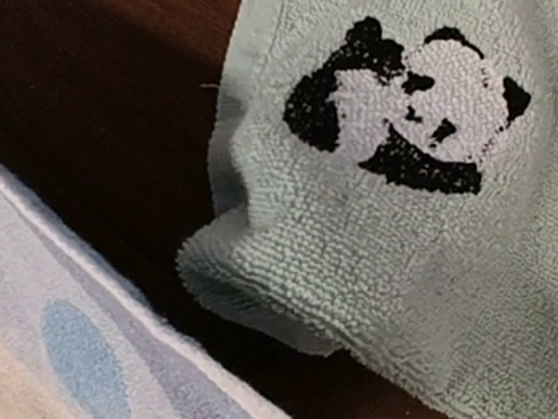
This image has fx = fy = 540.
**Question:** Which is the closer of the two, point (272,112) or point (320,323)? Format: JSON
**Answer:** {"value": "point (320,323)"}

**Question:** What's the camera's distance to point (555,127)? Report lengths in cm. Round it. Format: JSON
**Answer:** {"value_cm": 13}

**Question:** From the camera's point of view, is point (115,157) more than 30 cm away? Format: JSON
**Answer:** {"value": false}

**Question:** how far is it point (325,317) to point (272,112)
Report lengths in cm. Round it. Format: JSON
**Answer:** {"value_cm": 5}

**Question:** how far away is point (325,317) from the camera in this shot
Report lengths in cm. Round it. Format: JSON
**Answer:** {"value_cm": 11}

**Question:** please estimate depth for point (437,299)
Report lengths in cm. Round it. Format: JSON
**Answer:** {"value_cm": 12}

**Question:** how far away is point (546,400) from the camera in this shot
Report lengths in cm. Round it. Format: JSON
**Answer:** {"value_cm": 12}

